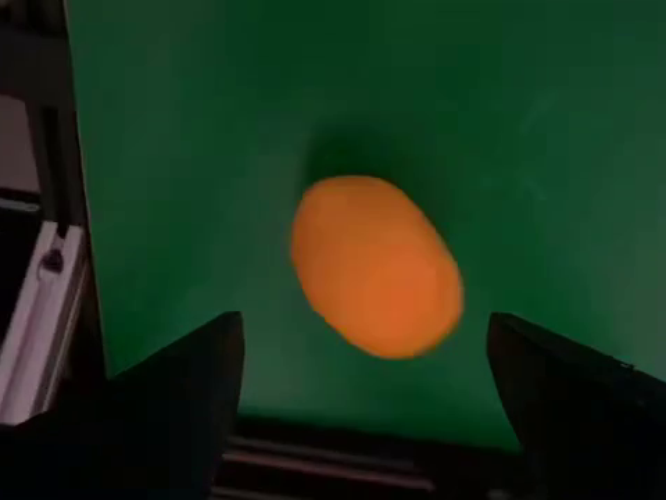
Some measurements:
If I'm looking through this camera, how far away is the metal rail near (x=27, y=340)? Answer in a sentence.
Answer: The camera is 0.208m from the metal rail near (x=27, y=340).
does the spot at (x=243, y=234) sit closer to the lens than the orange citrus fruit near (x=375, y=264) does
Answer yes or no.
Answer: no
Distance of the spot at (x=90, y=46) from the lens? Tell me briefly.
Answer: Looks like 0.164m.
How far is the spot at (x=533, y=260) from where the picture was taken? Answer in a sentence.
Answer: The spot at (x=533, y=260) sits about 0.204m away.
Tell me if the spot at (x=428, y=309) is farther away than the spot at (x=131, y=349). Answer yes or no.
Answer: no
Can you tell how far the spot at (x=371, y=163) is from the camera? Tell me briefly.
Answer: About 0.184m.
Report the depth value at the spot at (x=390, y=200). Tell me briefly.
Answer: Around 0.148m.
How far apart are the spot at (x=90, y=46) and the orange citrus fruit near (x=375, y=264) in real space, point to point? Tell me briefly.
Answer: Approximately 0.131m.
